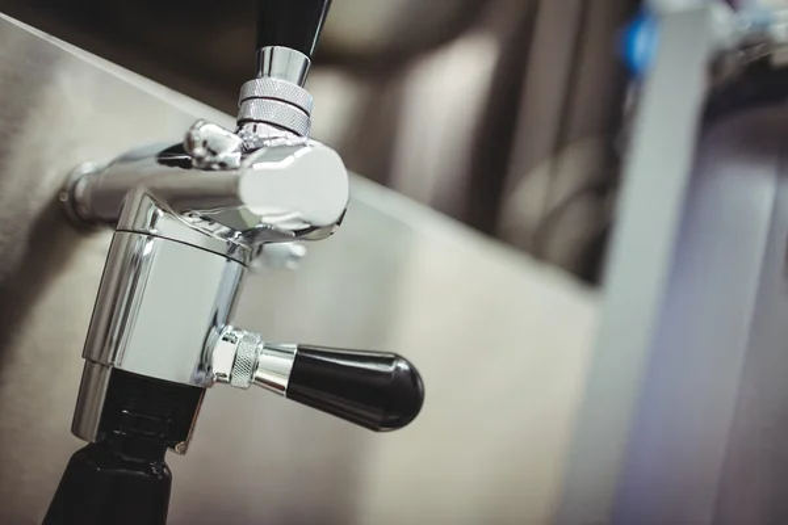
How far off is the knurled metal ring seen at 276,92 from whoever took this picture (inches)? A rough figure will do. Digits only. 15
How far apart, point to point, are the knurled metal ring seen at 276,92 and the tap lever seen at 325,377 (inches)? A rough figure will do. Digits only. 4
Give me the range from the camera to the cylindrical chrome housing. I need it in inches. A rough figure will do. Digits only. 15
